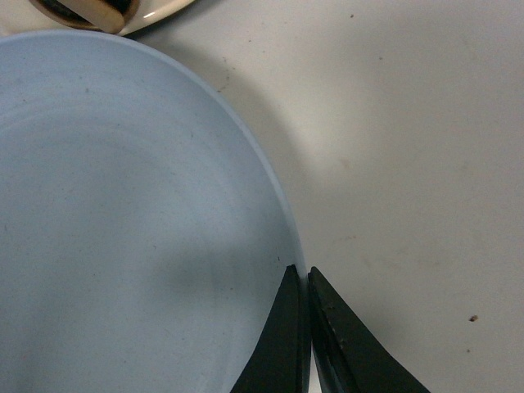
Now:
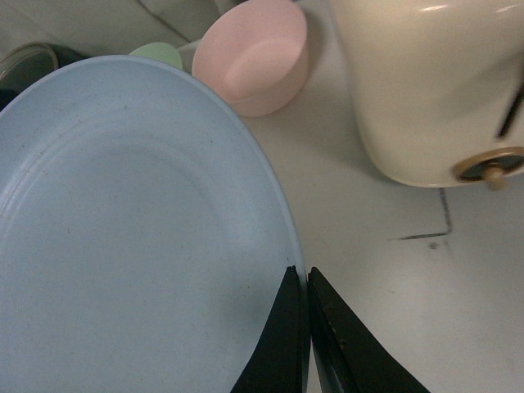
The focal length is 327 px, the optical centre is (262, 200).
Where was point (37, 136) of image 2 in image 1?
out of view
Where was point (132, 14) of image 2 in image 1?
out of view
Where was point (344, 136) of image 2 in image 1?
out of view
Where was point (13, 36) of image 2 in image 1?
out of view
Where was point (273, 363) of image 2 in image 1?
on the gripper
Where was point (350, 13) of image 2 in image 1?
out of view
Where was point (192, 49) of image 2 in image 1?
out of view
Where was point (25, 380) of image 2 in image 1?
out of view
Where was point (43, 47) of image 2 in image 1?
out of view
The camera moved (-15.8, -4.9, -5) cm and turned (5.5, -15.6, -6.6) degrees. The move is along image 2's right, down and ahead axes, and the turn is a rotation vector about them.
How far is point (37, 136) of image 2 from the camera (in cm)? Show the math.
In image 1: out of view, so can't triangulate
Estimated depth ≈ 16.7 cm
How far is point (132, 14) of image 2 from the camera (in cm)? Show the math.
In image 1: out of view, so can't triangulate
Estimated depth ≈ 33.4 cm
